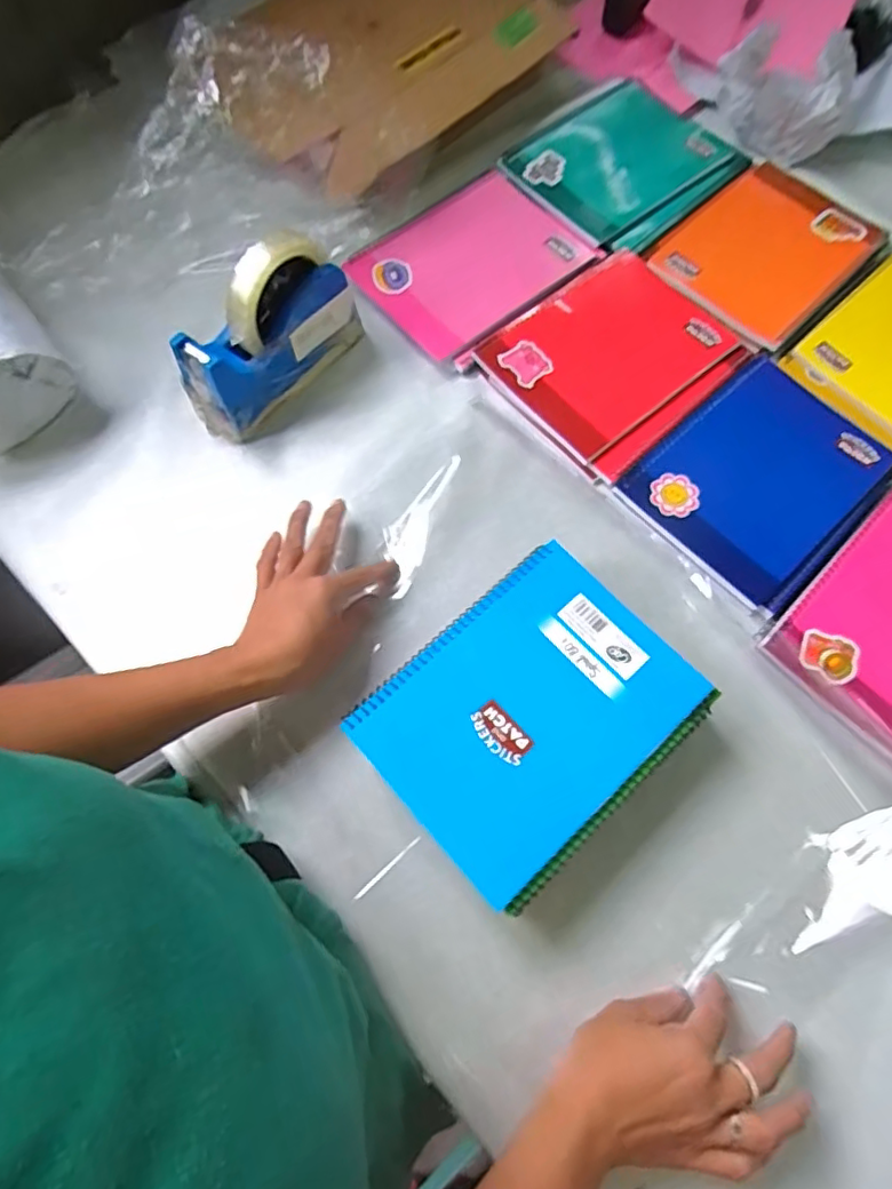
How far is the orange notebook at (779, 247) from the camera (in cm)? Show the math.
Endpoints: (707, 311), (823, 195)
Actual span ≈ 15.9 cm
Span in the image = √((823 − 707)² + (311 − 195)²) = 164 px
Focal length ≈ 640 px
Depth = focal length × actual span ÷ span in the image = 640 × 15.9 ÷ 164 = 62.0 cm
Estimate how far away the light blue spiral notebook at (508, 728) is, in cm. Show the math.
Endpoints: (631, 612), (420, 825)
Actual span ≈ 19.6 cm
Span in the image = √((631 − 420)² + (825 − 612)²) = 300 px
Depth = focal length × actual span ÷ span in the image = 640 × 19.6 ÷ 300 = 41.8 cm
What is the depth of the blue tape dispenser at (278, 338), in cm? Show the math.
Endpoints: (190, 402), (341, 268)
Actual span ≈ 16.6 cm
Span in the image = √((341 − 190)² + (402 − 268)²) = 202 px
Depth = focal length × actual span ÷ span in the image = 640 × 16.6 ÷ 202 = 52.6 cm
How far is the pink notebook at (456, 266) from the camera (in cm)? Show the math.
Endpoints: (388, 317), (547, 208)
Actual span ≈ 18.5 cm
Span in the image = √((547 − 388)² + (317 − 208)²) = 193 px
Depth = focal length × actual span ÷ span in the image = 640 × 18.5 ÷ 193 = 61.3 cm
